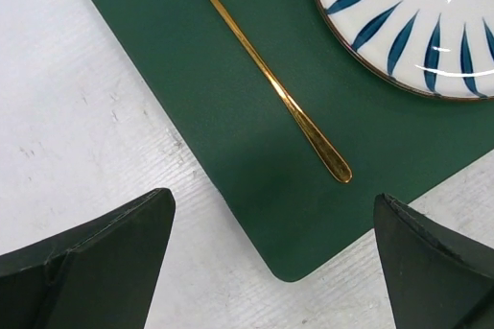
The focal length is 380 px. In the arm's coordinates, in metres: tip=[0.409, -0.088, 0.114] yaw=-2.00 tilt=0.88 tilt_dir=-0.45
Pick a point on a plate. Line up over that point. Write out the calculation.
Plate: at (454, 10)
Spot straight below the gripper: (274, 182)
Error right in the picture ≈ 0.114 m
Error up in the picture ≈ 0.112 m
Picture right, in the arm's axes = (cos(yaw), sin(yaw)) = (cos(-2.00), sin(-2.00)) = (-0.416, -0.909)
Picture up, in the arm's axes = (-sin(yaw), cos(yaw)) = (0.909, -0.416)
Move = error right × picture right + error up × picture up = 0.114 × (-0.416, -0.909) + 0.112 × (0.909, -0.416) = (0.054, -0.150) m
Target = tip + move = (0.409, -0.088) + (0.054, -0.150) = (0.463, -0.238) m
Length of the move = √(0.054² + (-0.150)²) = 0.159 m
Lined up already (within 0.02 m)? 0.159 ≥ 0.02, so no
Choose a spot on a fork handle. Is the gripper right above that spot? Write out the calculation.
Fork handle: at (332, 158)
Spot straight below the gripper: (274, 182)
Error right in the picture ≈ 0.038 m
Error up in the picture ≈ 0.016 m
Picture right, in the arm's axes = (cos(yaw), sin(yaw)) = (cos(-2.00), sin(-2.00)) = (-0.416, -0.909)
Picture up, in the arm's axes = (-sin(yaw), cos(yaw)) = (0.909, -0.416)
Move = error right × picture right + error up × picture up = 0.038 × (-0.416, -0.909) + 0.016 × (0.909, -0.416) = (-0.001, -0.041) m
Target = tip + move = (0.409, -0.088) + (-0.001, -0.041) = (0.408, -0.129) m
Length of the move = √((-0.001)² + (-0.041)²) = 0.041 m
Lined up (within 0.02 m)? 0.041 ≥ 0.02, so no
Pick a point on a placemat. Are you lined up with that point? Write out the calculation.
Placemat: at (405, 141)
Spot straight below the gripper: (274, 182)
Error right in the picture ≈ 0.085 m
Error up in the picture ≈ 0.028 m
Picture right, in the arm's axes = (cos(yaw), sin(yaw)) = (cos(-2.00), sin(-2.00)) = (-0.416, -0.909)
Picture up, in the arm's axes = (-sin(yaw), cos(yaw)) = (0.909, -0.416)
Move = error right × picture right + error up × picture up = 0.085 × (-0.416, -0.909) + 0.028 × (0.909, -0.416) = (-0.010, -0.089) m
Target = tip + move = (0.409, -0.088) + (-0.010, -0.089) = (0.399, -0.177) m
Length of the move = √((-0.010)² + (-0.089)²) = 0.090 m
Lined up (within 0.02 m)? 0.090 ≥ 0.02, so no
